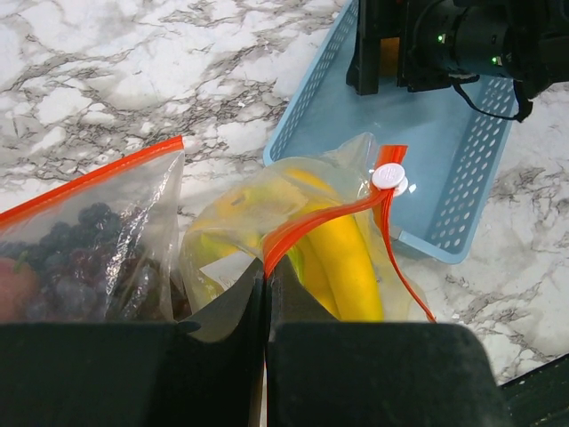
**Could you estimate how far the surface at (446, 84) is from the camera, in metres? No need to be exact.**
Estimated at 0.35 m.

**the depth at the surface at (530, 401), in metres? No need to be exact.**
0.37 m, roughly.

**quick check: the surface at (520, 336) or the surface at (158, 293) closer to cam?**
the surface at (158, 293)

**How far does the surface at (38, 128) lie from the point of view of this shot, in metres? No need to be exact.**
The surface at (38, 128) sits about 0.38 m away.

